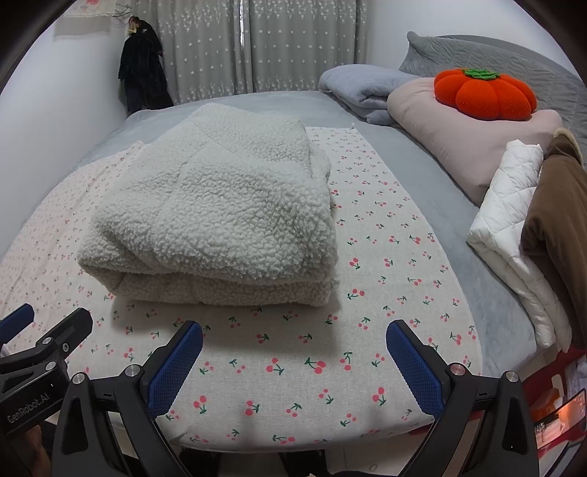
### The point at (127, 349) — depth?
approx. 17 cm

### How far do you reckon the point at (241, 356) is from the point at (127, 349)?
approx. 12 cm

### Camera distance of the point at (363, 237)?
approx. 28 cm

